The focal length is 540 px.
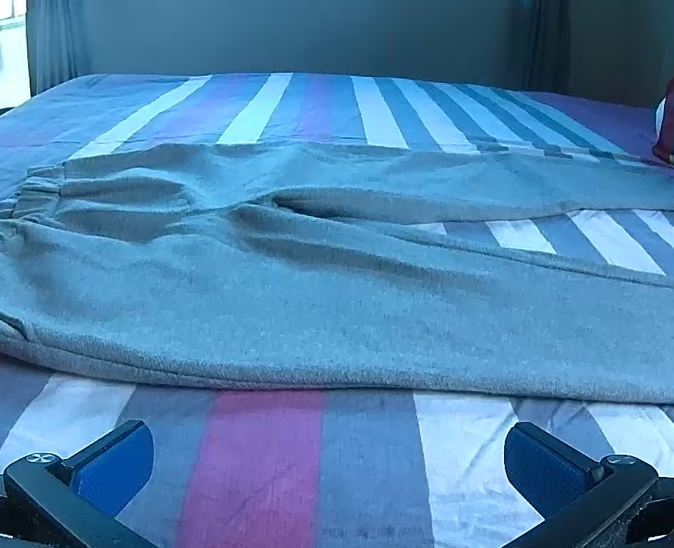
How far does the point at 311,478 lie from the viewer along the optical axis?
8.29 inches

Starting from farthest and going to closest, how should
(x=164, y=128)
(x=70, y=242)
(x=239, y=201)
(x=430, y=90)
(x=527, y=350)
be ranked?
(x=430, y=90), (x=164, y=128), (x=239, y=201), (x=70, y=242), (x=527, y=350)

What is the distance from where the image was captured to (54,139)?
750 millimetres

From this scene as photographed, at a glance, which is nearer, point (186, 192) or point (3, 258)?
point (3, 258)

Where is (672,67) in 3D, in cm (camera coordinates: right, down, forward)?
(121.3, -76.4, 158.2)

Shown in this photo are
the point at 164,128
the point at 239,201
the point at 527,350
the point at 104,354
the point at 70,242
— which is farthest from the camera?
the point at 164,128

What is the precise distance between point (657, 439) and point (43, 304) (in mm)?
367

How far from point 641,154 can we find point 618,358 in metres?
0.723

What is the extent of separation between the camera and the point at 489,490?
0.682ft

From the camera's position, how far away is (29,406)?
23.1cm

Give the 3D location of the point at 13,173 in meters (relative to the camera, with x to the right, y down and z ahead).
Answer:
(-0.422, -0.135, 0.609)

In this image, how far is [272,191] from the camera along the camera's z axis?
0.460 metres

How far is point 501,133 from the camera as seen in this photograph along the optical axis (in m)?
0.844

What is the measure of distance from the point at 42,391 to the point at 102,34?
1.921 meters

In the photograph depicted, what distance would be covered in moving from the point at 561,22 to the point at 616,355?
6.402ft

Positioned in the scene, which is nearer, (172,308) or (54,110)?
(172,308)

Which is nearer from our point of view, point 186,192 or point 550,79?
point 186,192

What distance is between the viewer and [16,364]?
10.15 inches

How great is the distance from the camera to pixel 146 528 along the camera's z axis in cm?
17.9

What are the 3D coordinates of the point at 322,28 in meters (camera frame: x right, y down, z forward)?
(-0.053, -0.906, 1.854)

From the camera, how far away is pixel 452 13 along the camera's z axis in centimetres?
187.3

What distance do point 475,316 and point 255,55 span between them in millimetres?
1778

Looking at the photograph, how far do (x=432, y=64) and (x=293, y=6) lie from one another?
564mm
